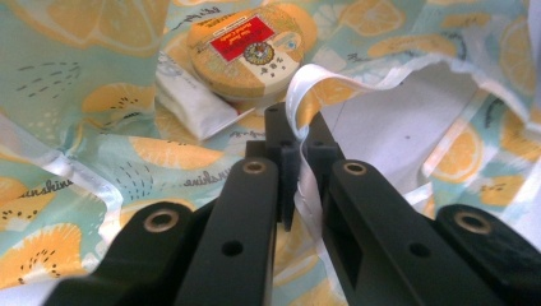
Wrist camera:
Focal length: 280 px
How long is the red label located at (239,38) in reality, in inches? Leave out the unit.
1.6
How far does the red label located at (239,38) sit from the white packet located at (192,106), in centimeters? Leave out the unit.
5.7
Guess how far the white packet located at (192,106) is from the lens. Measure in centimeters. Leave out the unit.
17.3
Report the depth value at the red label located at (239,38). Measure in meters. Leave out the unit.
0.187
